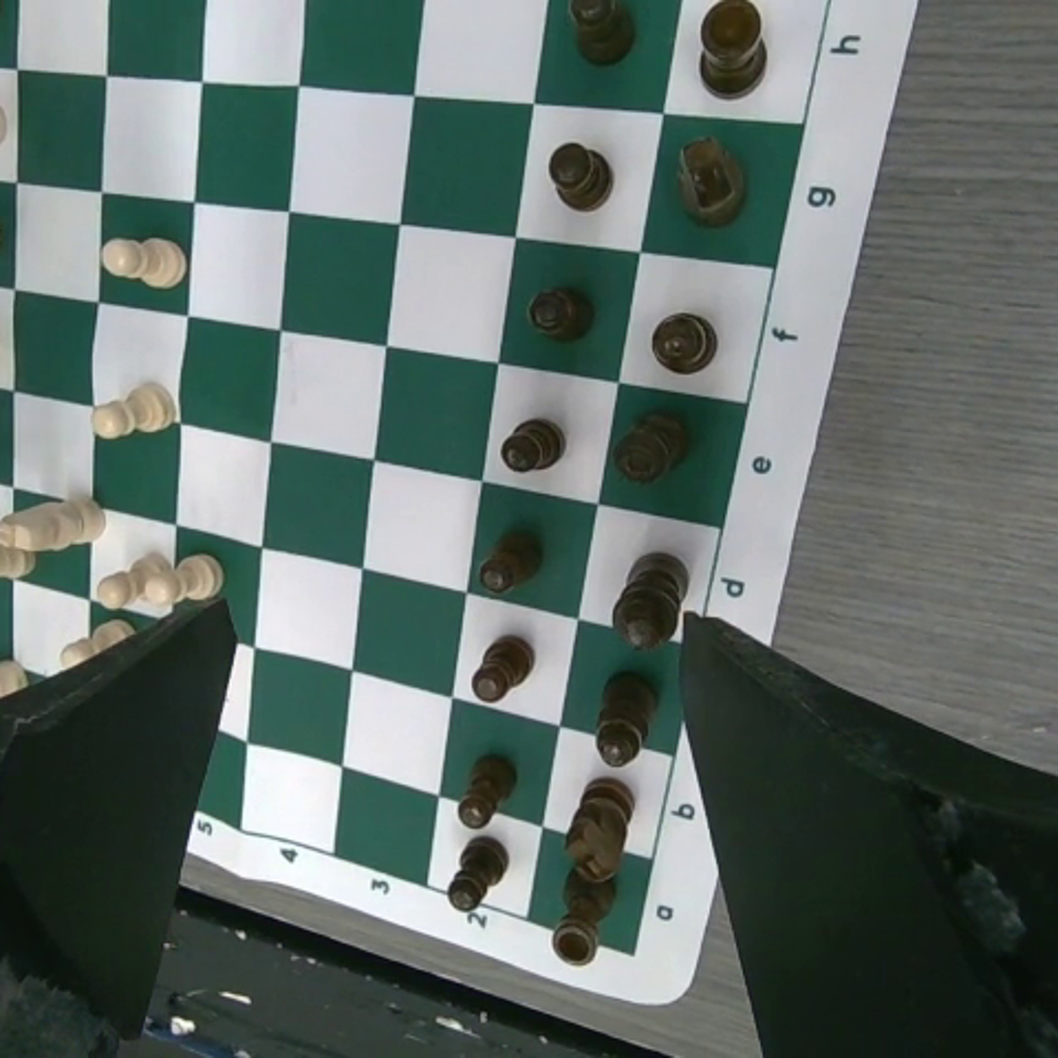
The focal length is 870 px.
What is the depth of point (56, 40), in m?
0.29
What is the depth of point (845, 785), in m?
0.09
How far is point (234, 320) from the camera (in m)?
0.29
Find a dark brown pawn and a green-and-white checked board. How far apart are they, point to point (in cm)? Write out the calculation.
Dark brown pawn: at (494, 776), depth ≈ 28.2 cm
Green-and-white checked board: at (342, 155), depth ≈ 26.5 cm
Difference across the image ≈ 20.2 cm
Depth difference = 28.2 - 26.5 = 1.7 cm
Distance = √(difference across the image² + depth difference²) = √(20.2² + 1.7²) = 20.3 cm
